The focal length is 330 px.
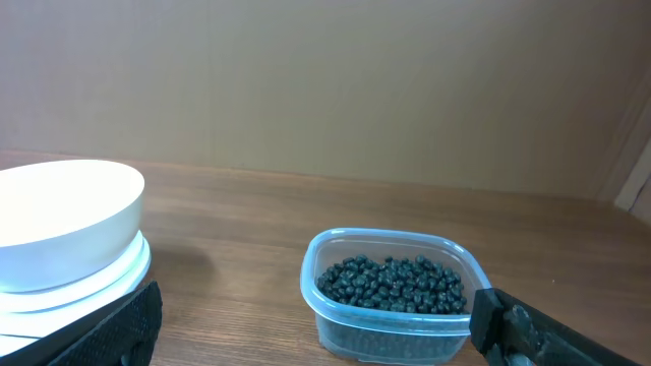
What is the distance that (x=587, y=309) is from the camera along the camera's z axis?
1.200 feet

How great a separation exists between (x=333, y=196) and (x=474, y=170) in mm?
279

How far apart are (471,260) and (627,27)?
19.80 inches

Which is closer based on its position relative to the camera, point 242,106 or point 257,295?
point 257,295

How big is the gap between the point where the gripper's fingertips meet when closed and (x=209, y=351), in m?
0.243

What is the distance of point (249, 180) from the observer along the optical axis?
0.601 m

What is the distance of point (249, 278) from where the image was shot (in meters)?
0.372

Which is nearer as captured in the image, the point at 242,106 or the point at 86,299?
the point at 86,299

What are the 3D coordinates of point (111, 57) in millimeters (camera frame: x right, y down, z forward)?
(-368, -218, 571)

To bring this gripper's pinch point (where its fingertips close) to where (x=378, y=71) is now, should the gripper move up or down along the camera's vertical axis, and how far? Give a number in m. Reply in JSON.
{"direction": "up", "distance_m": 0.222}

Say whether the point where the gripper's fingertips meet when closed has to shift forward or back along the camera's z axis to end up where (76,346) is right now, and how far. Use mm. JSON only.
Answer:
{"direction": "back", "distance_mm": 31}

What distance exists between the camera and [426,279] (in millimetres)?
308

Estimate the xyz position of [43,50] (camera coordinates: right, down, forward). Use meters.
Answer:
(-0.488, -0.231, 0.572)

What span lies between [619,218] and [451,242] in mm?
457

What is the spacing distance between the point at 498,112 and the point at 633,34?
0.716 feet

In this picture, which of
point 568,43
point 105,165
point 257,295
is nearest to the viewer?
point 257,295

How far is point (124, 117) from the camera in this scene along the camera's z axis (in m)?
0.616

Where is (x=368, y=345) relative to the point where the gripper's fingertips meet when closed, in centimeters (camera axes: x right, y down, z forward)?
(3.7, 9.4, 16.5)

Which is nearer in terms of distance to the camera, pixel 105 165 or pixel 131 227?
pixel 131 227

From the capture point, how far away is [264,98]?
0.586 metres

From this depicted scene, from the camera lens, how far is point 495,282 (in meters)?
0.396

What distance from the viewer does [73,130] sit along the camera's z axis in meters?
0.632

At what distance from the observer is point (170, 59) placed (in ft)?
1.861

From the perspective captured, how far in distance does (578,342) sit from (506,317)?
0.063 ft

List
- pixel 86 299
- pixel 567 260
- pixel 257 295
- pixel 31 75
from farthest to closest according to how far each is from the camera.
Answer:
pixel 31 75 → pixel 567 260 → pixel 257 295 → pixel 86 299

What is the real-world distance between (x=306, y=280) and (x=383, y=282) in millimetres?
73

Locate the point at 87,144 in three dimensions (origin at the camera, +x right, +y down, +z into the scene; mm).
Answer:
(-461, -74, 643)
